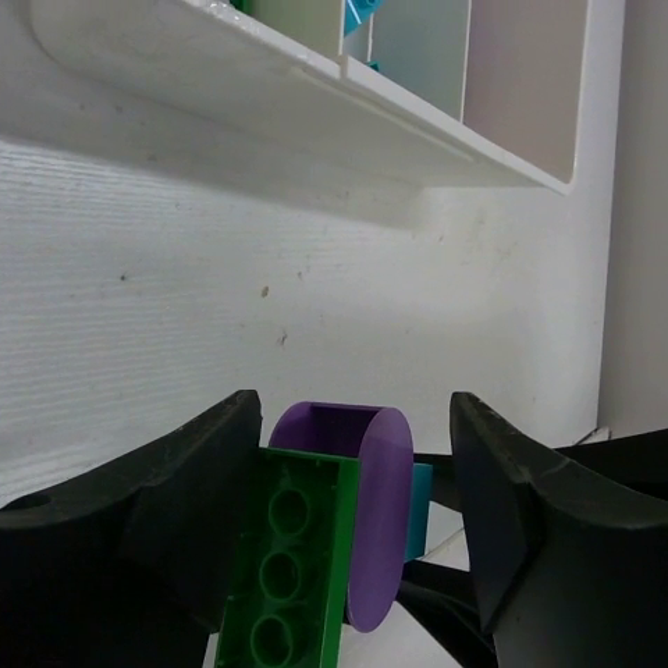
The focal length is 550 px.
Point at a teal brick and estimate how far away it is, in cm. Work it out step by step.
Location: (418, 507)
Edges: (414, 558), (424, 464)
Apparent size = √((424 - 414)² + (558 - 464)²) = 95 px
Real size ≈ 3.1 cm
Distance = focal length × real size / apparent size = 550 × 3.1 / 95 = 17.9 cm
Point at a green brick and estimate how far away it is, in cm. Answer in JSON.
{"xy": [283, 555], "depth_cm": 13.5}
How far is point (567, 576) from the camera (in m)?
0.06
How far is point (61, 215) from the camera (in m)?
0.19
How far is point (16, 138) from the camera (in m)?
0.18
